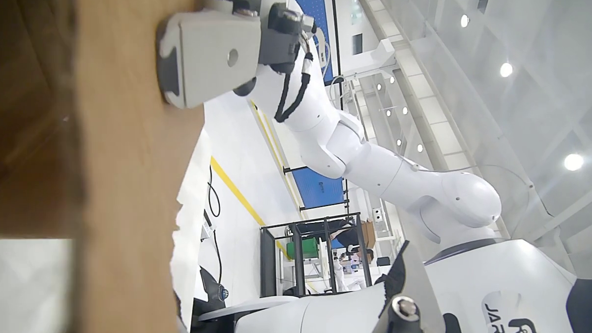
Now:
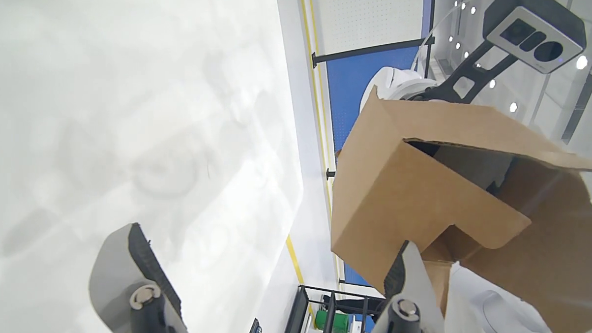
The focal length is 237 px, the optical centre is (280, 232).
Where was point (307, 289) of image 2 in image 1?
[270, 229]
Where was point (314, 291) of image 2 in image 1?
[278, 228]
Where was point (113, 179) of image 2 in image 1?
out of view
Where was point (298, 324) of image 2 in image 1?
[271, 263]
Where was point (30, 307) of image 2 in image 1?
out of view
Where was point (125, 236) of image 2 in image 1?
out of view
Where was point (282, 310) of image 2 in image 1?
[251, 256]
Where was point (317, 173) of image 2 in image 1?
[243, 104]
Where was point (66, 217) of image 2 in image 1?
out of view
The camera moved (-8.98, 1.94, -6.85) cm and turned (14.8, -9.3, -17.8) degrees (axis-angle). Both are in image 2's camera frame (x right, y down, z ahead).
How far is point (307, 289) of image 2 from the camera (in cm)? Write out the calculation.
In image 1: (270, 229)
Lens distortion: small
Corrected for the turn = (270, 229) rotated by (-14.8, 9.3, 17.8) degrees = (300, 294)
Shift in x = 300 - 307 = -7 px, too small to triangulate
Estimated depth ≈ 279.1 cm
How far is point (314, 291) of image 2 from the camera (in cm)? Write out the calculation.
In image 1: (278, 228)
Lens distortion: small
Corrected for the turn = (278, 228) rotated by (-14.8, 9.3, 17.8) degrees = (308, 296)
Shift in x = 308 - 314 = -6 px, too small to triangulate
Estimated depth ≈ 294.3 cm
